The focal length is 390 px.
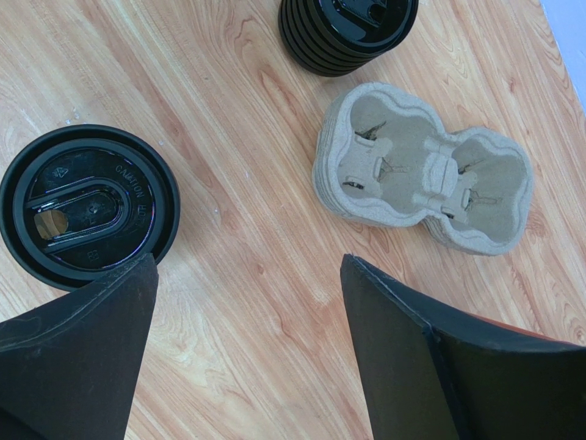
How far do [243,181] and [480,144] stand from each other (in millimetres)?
208

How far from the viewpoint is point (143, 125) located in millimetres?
293

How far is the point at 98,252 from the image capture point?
186mm

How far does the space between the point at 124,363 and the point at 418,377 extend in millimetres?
77

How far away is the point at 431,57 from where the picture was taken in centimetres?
41.2

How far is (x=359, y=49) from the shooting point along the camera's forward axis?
290mm

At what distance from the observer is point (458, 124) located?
43.0 cm

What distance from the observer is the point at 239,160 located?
1.077ft

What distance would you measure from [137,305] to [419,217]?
0.844ft

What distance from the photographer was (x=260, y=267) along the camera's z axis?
34.0cm

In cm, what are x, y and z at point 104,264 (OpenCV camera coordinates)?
(-9.4, 2.2, 18.8)

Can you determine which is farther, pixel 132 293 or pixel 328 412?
pixel 328 412

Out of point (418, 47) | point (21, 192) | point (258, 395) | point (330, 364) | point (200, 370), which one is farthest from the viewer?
point (418, 47)

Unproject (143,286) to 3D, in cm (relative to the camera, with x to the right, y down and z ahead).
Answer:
(-5.0, 2.2, 12.6)

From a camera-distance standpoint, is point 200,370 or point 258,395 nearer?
point 200,370

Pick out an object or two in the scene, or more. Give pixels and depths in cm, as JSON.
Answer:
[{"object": "takeout coffee", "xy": [88, 207], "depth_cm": 18.6}]

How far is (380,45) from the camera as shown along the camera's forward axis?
0.294 metres

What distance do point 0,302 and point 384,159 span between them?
325mm
